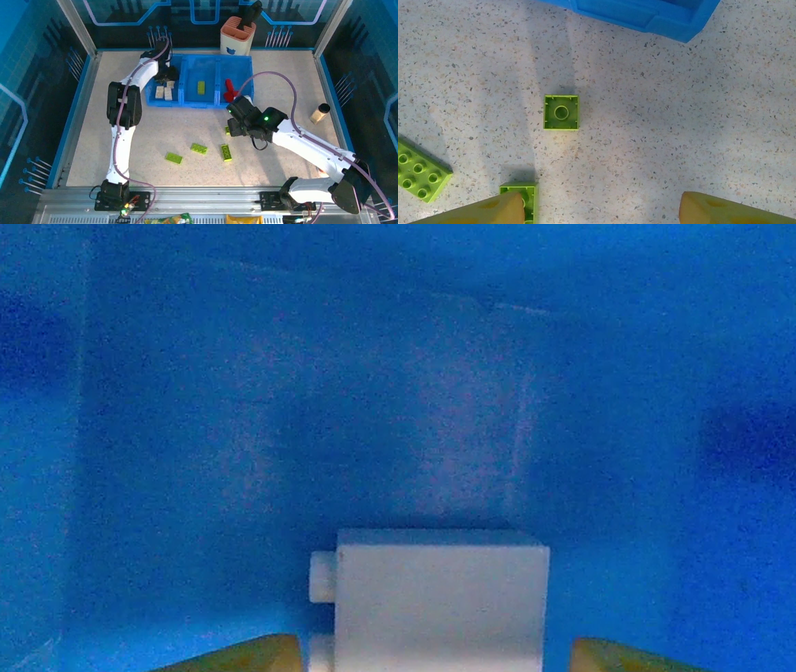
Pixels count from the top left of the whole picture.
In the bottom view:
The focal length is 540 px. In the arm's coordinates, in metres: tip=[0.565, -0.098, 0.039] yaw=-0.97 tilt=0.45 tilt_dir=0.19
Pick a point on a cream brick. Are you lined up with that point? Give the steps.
Cream brick: at (441, 615)
Spot straight below the gripper: (433, 664)
Error right in the image: about 0.001 m
Error up in the image: about 0.009 m
Image right, in the arm's axes = (cos(yaw), sin(yaw)) = (cos(-0.97), sin(-0.97)) = (0.565, -0.825)
Image up, in the arm's axes = (-sin(yaw), cos(yaw)) = (0.825, 0.565)
Move = error right * image right + error up * image up = 0.001 * (0.565, -0.825) + 0.009 * (0.825, 0.565) = (0.008, 0.004) m
Goal = tip + move = (0.565, -0.098) + (0.008, 0.004) = (0.573, -0.094) m
Length of the move = sqrt(0.008^2 + 0.004^2) = 0.009 m
Lined up (within 0.02 m)? 0.009 < 0.02, so yes
